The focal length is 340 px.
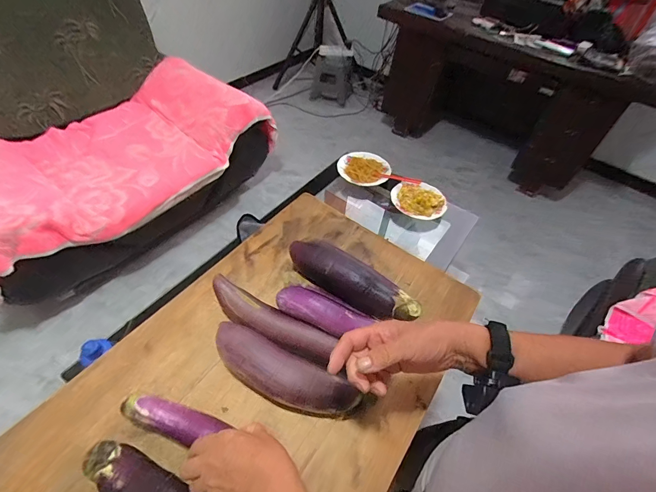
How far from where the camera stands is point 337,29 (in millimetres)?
2266

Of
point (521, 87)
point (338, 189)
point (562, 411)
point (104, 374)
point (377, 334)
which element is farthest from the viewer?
point (521, 87)

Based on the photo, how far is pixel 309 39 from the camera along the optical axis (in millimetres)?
2454

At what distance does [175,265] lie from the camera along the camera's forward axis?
1.49 meters

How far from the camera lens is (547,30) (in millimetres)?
1919

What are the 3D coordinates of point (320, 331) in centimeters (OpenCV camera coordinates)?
(-1.1, 12.8, 50.6)

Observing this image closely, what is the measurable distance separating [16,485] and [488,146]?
2842 millimetres

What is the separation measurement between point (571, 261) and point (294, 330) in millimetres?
1743

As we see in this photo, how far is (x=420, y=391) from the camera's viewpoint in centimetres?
50.7

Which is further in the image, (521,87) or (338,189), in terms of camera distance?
(521,87)

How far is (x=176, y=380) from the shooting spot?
49.6 centimetres

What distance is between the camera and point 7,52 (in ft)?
4.03

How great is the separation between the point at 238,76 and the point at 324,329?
2.55 metres

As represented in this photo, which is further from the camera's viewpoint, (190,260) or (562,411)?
(190,260)

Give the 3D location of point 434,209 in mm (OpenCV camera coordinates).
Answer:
(374, -129, 1187)

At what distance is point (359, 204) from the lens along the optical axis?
1.30 meters

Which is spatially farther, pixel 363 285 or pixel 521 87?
pixel 521 87

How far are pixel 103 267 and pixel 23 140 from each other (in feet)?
1.90

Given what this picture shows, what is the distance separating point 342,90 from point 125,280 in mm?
1899

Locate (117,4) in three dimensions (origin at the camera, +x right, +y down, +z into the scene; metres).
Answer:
(-0.876, -1.005, 1.410)

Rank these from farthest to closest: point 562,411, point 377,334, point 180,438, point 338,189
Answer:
point 338,189
point 180,438
point 377,334
point 562,411

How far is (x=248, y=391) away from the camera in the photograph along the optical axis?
494 mm

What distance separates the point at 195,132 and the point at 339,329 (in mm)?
1292
